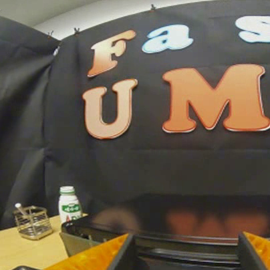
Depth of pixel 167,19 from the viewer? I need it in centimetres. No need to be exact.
Its depth is about 98 centimetres.
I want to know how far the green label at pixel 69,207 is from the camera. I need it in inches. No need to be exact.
The green label at pixel 69,207 sits about 22 inches away.
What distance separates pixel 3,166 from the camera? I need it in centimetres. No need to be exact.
Close to 109 centimetres.
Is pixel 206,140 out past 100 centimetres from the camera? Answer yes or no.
No
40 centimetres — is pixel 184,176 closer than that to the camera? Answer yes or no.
No
